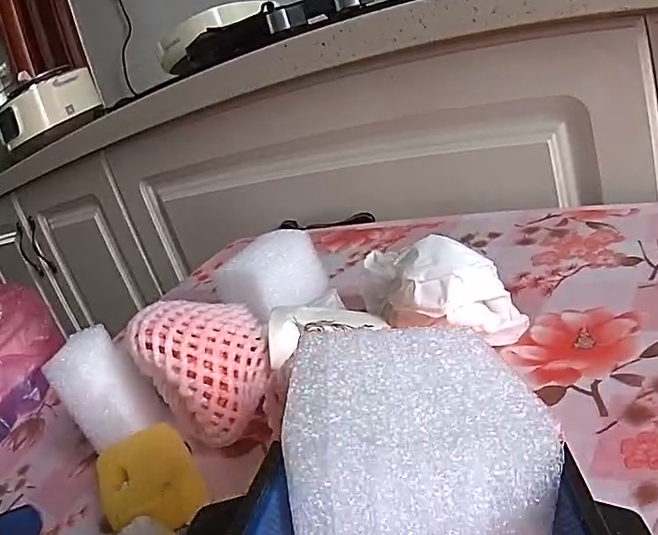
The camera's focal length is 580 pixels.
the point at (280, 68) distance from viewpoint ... 556 millimeters
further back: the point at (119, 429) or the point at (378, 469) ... the point at (119, 429)
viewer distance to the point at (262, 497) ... 95 millimeters
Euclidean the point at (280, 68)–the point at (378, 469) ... 517 millimeters
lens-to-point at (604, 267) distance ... 366 millimeters
